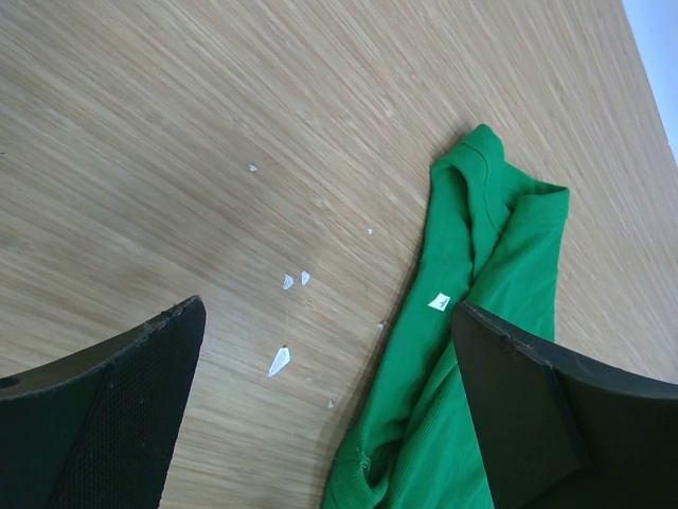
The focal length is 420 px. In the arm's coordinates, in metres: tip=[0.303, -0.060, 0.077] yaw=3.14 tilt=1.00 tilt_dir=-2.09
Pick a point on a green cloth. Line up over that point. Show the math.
Green cloth: at (408, 455)
Spot straight below the gripper: (248, 288)
Offset right in the picture ≈ 0.093 m
Offset up in the picture ≈ -0.107 m
Picture right, in the arm's axes = (cos(yaw), sin(yaw)) = (cos(3.14), sin(3.14)) = (-1.000, 0.002)
Picture up, in the arm's axes = (-sin(yaw), cos(yaw)) = (-0.002, -1.000)
Move = offset right × picture right + offset up × picture up = 0.093 × (-1.000, 0.002) + (-0.107) × (-0.002, -1.000) = (-0.093, 0.107) m
Target = tip + move = (0.303, -0.060) + (-0.093, 0.107) = (0.210, 0.047) m
Length of the move = √((-0.093)² + 0.107²) = 0.142 m
Lined up to begin with (within 0.02 m)? 0.142 ≥ 0.02, so no
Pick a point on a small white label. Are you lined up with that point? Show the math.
Small white label: at (441, 301)
Spot straight below the gripper: (248, 288)
Offset right in the picture ≈ 0.135 m
Offset up in the picture ≈ -0.019 m
Picture right, in the arm's axes = (cos(yaw), sin(yaw)) = (cos(3.14), sin(3.14)) = (-1.000, 0.002)
Picture up, in the arm's axes = (-sin(yaw), cos(yaw)) = (-0.002, -1.000)
Move = offset right × picture right + offset up × picture up = 0.135 × (-1.000, 0.002) + (-0.019) × (-0.002, -1.000) = (-0.135, 0.019) m
Target = tip + move = (0.303, -0.060) + (-0.135, 0.019) = (0.168, -0.041) m
Length of the move = √((-0.135)² + 0.019²) = 0.136 m
Lined up (within 0.02 m)? 0.136 ≥ 0.02, so no
